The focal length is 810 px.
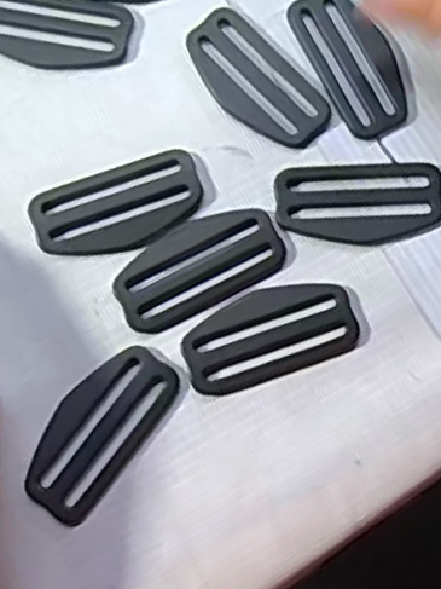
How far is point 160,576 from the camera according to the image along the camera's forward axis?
0.882 feet

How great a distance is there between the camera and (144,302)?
28.0 cm

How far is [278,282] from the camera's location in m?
0.282

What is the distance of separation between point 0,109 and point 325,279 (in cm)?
13.4

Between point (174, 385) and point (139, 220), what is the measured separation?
0.059 m

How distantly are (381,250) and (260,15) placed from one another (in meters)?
0.100

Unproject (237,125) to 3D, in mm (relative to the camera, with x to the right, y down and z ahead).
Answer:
(6, -62, 293)

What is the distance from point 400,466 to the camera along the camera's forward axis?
272 millimetres

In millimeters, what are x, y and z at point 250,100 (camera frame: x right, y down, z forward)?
(11, -71, 294)

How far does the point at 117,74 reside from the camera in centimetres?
29.8

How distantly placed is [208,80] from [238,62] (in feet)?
0.043

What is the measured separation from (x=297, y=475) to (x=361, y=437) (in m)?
0.025

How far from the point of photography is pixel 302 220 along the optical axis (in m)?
0.286

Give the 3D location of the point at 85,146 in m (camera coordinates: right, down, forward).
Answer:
(-0.049, -0.053, 0.295)

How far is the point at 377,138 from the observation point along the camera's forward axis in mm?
289

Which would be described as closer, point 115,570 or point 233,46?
point 115,570

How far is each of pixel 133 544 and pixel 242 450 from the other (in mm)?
46

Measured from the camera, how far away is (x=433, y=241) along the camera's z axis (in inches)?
11.12

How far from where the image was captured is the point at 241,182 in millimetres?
289
